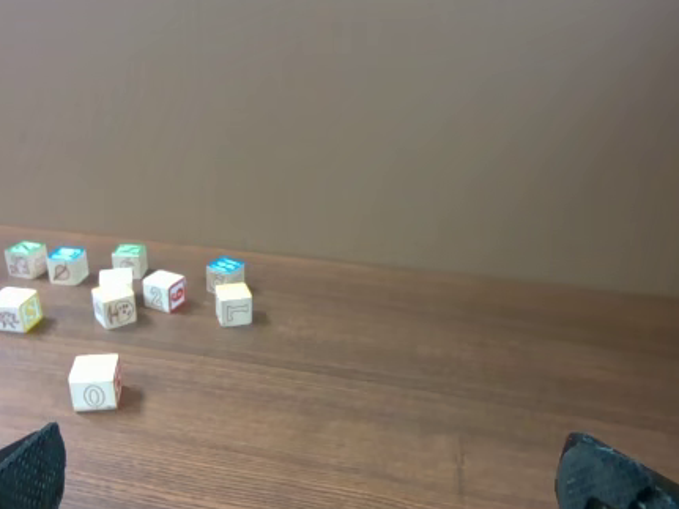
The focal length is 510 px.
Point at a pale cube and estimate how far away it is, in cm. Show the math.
Position in the image: (93, 375)
Edges: (93, 354), (96, 409)
Size in pixels = sqrt((96 - 93)^2 + (409 - 354)^2) = 55 px
True size ≈ 4.0 cm
Depth = focal length * true size / size in pixels = 510 * 4.0 / 55 = 37.1 cm
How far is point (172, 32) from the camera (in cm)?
55.9
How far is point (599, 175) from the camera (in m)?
0.557
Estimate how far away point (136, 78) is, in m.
0.585
